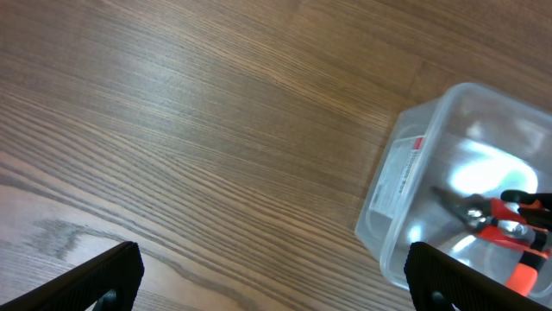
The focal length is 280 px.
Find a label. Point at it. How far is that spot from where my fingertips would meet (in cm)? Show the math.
Where the fingertips would meet: pixel (273, 256), depth: about 9.5 cm
Label: pixel (403, 155), depth: about 26.4 cm
Forward = object depth - fingertip depth = 26.4 - 9.5 = 16.9 cm
Right of the fingertips: about 12.1 cm
Down from the fingertips: about -3.5 cm
Total distance = sqrt(forward^2 + right^2 + down^2) = sqrt(16.9^2 + 12.1^2 + (-3.5)^2) = 21.1 cm
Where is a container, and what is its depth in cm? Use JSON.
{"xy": [468, 147], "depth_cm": 34.1}
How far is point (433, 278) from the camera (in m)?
0.080
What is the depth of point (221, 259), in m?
0.318
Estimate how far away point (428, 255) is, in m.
0.083
